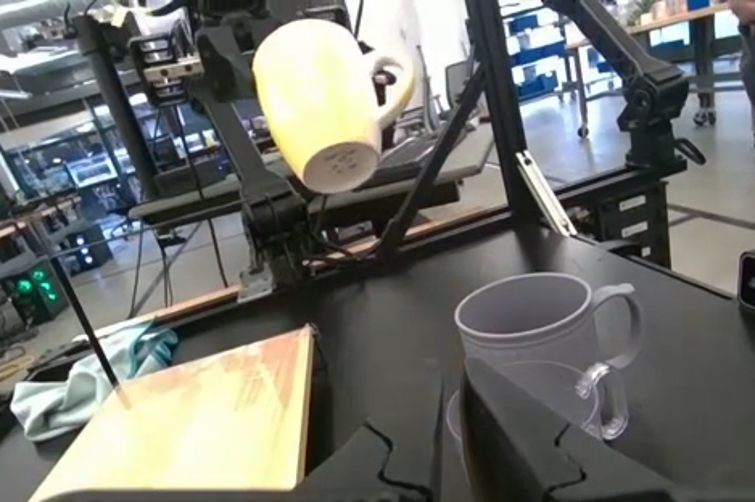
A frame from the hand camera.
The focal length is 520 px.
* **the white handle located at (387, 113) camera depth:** 38cm
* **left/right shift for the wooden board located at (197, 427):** 17cm to the left
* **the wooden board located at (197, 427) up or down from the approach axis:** Down
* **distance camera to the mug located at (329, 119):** 35cm
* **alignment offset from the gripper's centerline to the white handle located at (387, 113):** 2cm to the left, then 5cm up
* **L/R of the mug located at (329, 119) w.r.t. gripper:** Left
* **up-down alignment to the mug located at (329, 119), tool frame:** 5cm up
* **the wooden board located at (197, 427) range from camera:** 40cm
